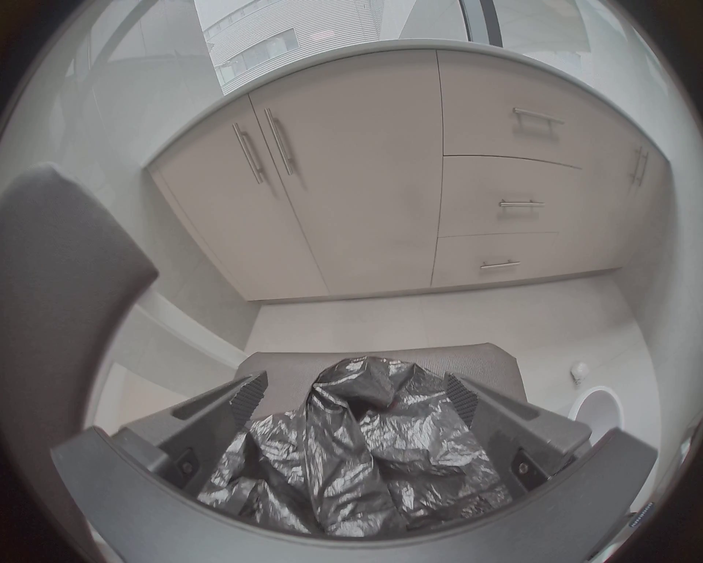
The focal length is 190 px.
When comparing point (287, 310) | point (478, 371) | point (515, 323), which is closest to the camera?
point (478, 371)

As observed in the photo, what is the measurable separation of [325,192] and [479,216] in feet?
1.325

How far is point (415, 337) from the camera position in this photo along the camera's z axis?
671 millimetres

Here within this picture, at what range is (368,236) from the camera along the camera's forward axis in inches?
20.40

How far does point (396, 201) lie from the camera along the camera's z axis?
1.424 feet

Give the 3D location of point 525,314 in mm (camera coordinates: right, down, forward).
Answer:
(712, 131, 602)

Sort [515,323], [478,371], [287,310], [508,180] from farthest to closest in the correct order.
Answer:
[287,310], [515,323], [508,180], [478,371]

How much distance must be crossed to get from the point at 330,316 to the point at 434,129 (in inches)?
29.02

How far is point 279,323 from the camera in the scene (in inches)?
33.29

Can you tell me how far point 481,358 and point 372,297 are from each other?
0.660m

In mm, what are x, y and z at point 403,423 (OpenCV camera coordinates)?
(42, 114, 129)

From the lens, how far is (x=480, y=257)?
534mm

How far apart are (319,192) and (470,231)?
41.9 cm

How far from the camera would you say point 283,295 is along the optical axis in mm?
752

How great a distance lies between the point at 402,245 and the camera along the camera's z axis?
530 millimetres

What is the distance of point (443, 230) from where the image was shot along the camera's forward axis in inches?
18.93

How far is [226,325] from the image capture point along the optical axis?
0.694 meters

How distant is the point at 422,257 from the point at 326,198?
12.93 inches

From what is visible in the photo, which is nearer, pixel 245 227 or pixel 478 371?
pixel 478 371

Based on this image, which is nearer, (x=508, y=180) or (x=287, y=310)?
(x=508, y=180)

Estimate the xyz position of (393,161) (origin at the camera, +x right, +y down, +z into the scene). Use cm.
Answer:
(8.9, -26.3, 36.3)

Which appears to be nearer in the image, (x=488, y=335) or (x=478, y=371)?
(x=478, y=371)

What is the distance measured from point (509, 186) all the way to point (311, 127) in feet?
1.590
